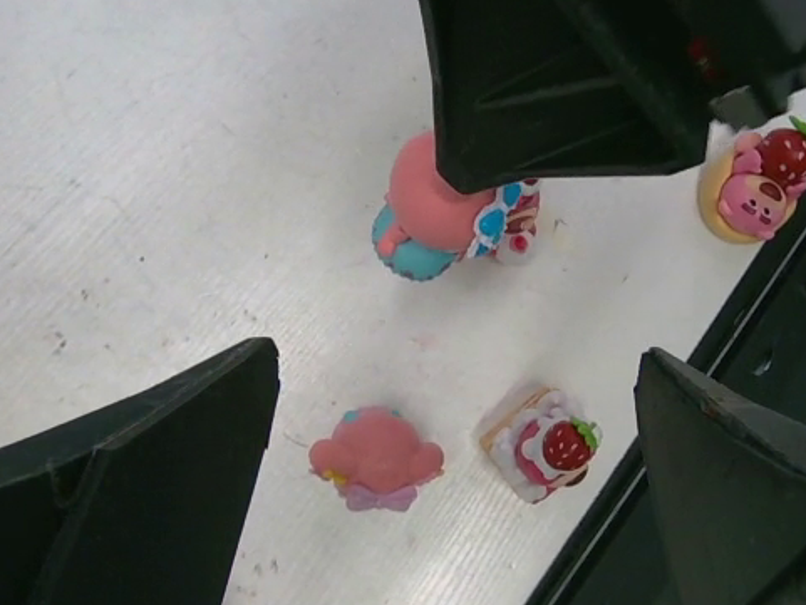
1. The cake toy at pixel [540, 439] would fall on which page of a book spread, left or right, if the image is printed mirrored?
Left
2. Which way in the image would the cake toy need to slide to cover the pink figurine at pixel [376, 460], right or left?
Left
